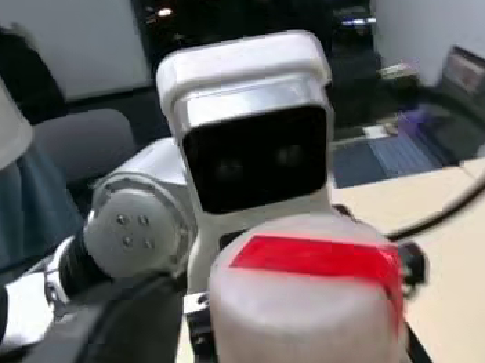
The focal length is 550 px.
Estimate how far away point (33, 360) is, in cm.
6.8
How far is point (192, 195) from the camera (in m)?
0.161
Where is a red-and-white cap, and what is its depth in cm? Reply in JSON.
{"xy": [304, 289], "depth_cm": 9.5}
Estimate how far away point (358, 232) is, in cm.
11.2
